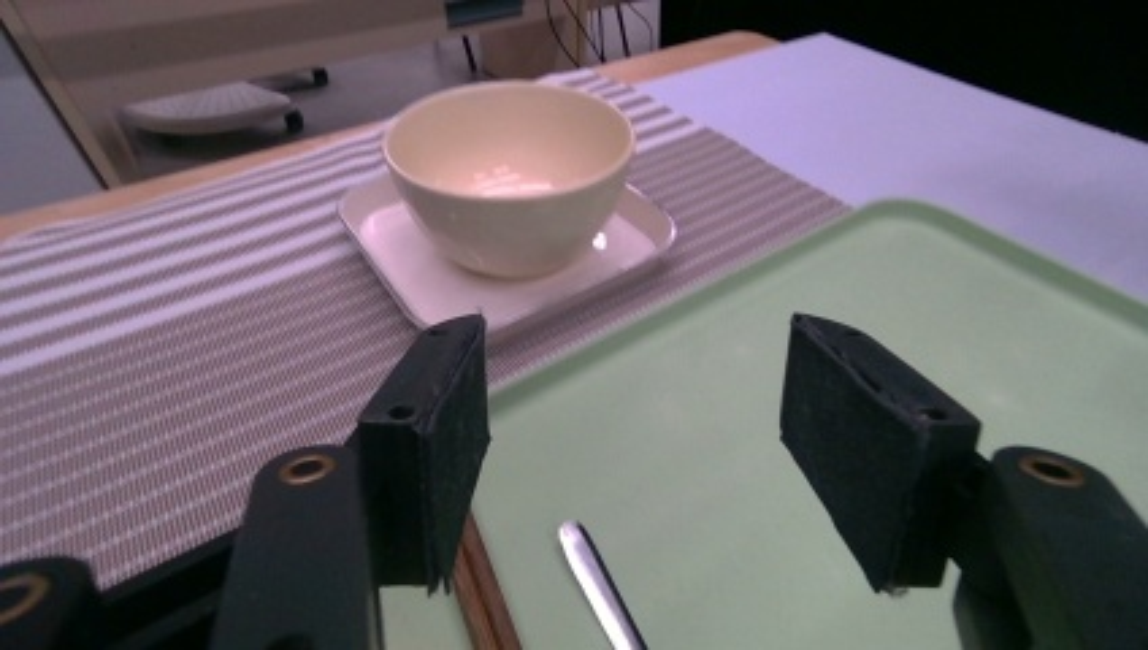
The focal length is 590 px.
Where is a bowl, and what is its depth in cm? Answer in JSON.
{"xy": [507, 153], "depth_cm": 33.3}
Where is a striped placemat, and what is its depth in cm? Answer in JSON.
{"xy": [209, 331], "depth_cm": 27.8}
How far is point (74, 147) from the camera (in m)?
1.095
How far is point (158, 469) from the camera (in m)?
0.223
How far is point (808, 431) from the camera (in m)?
0.096
